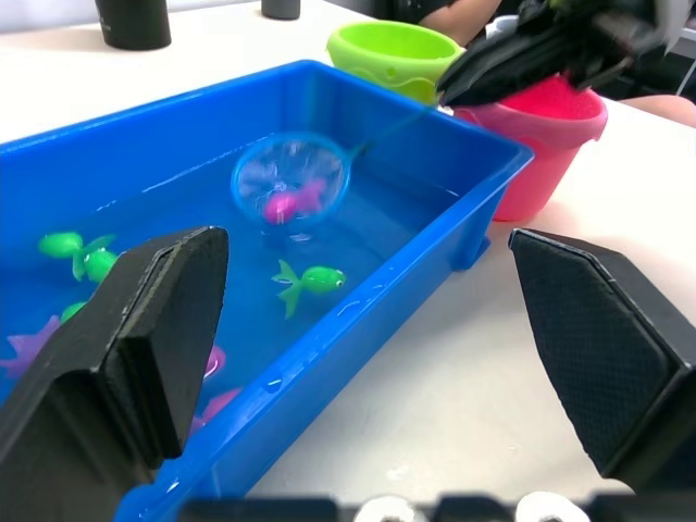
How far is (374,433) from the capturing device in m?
0.201

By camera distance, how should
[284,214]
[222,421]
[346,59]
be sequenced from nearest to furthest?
[222,421], [284,214], [346,59]

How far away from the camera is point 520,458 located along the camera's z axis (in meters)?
0.201

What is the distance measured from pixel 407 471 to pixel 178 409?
0.499 feet

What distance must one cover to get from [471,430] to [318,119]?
11.07 inches

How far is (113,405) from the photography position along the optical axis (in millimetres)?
56

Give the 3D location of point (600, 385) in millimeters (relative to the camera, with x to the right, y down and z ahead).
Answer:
(42, 20, 68)

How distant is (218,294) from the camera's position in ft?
0.299

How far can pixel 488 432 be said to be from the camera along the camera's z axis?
0.210 meters

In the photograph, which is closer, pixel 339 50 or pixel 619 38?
pixel 619 38

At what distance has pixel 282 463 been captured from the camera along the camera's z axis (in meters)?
0.186

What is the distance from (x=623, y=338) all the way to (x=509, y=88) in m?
0.205

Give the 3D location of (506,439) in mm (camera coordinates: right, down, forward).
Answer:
(80, 89, 207)

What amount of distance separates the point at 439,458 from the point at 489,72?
196 millimetres

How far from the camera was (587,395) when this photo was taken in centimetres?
7.1

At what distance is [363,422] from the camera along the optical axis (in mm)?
204

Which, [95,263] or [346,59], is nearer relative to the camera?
[95,263]

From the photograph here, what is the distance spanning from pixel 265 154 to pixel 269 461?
0.604 feet

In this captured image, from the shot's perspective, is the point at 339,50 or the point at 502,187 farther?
the point at 339,50

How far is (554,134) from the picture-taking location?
0.274 meters

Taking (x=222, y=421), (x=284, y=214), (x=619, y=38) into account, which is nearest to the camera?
(x=222, y=421)

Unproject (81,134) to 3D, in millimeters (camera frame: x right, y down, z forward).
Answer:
(-147, -70, 238)

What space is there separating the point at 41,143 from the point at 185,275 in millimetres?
216
